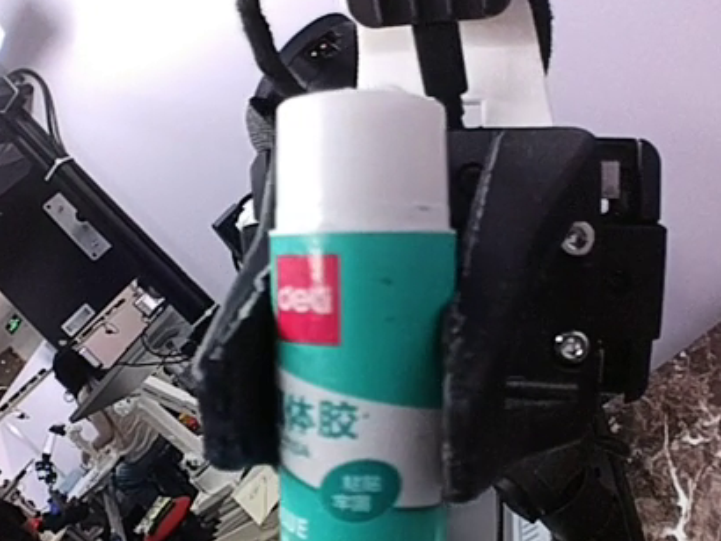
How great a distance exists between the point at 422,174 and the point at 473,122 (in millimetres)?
80

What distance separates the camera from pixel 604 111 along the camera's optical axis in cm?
56.0

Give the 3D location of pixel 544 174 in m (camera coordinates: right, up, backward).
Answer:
(0.030, 0.016, -0.095)

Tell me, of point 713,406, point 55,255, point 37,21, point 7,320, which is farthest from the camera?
point 7,320

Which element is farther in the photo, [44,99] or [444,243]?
[44,99]

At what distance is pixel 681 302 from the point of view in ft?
1.997

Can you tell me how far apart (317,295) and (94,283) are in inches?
31.53

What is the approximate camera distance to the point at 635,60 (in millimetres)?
538

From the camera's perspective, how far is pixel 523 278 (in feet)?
0.245

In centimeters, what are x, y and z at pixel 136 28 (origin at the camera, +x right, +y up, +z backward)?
(-23.9, 26.8, -59.1)

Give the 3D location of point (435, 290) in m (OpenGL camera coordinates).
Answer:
(0.008, -0.002, -0.068)

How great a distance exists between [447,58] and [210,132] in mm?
534

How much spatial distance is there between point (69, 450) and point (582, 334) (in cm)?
387.4

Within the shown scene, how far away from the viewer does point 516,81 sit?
138 mm

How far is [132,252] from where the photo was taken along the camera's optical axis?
666mm

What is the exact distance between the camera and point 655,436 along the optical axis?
518mm

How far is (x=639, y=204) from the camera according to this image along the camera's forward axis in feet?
0.413

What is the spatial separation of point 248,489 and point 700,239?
697 millimetres

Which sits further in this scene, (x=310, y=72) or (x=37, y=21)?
(x=37, y=21)

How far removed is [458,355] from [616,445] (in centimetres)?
57.0

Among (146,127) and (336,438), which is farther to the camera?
(146,127)

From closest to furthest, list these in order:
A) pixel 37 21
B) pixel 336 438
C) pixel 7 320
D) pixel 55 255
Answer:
pixel 336 438
pixel 37 21
pixel 55 255
pixel 7 320

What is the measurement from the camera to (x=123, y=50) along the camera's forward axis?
0.600 metres
